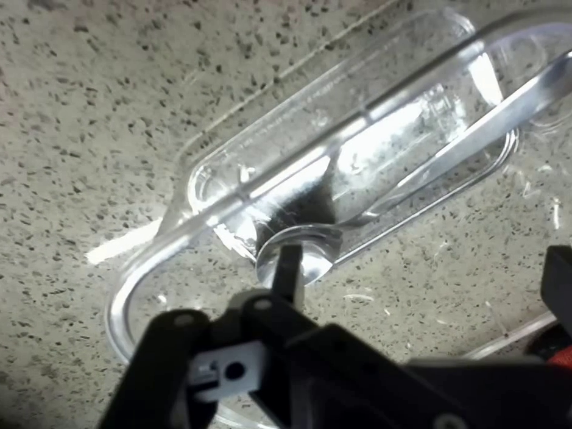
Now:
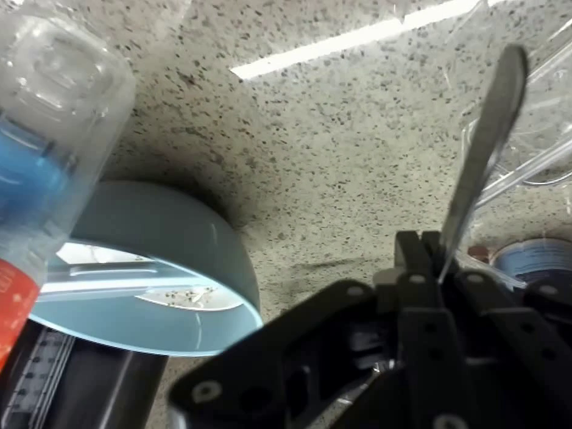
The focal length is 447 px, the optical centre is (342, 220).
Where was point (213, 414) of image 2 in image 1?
on the gripper
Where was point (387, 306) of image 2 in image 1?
on the gripper
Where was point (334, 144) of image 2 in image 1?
hidden
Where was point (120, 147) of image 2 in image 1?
out of view
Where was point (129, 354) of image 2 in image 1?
out of view
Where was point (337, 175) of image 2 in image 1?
hidden
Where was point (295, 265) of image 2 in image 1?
out of view
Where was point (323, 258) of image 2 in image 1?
out of view
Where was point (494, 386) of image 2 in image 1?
on the gripper
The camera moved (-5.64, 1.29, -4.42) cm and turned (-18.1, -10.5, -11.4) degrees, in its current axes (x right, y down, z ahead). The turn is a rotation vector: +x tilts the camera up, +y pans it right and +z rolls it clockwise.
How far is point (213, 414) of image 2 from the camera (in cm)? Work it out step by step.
Match in image 1: it moves with the camera, so can't triangulate
Estimated depth ~ 8.1 cm
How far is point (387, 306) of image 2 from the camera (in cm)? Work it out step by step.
Match in image 1: it moves with the camera, so can't triangulate
Estimated depth ~ 12.4 cm
